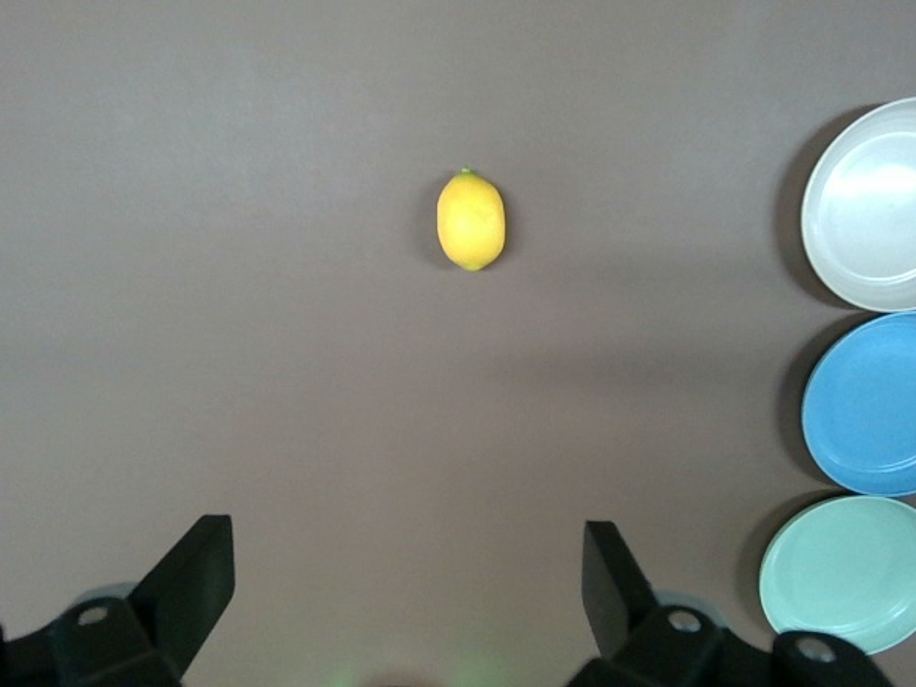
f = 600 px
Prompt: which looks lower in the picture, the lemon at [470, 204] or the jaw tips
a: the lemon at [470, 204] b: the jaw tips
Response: b: the jaw tips

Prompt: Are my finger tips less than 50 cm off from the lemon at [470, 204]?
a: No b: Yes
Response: b: Yes

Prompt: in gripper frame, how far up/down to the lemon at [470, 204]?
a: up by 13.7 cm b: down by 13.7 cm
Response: a: up by 13.7 cm

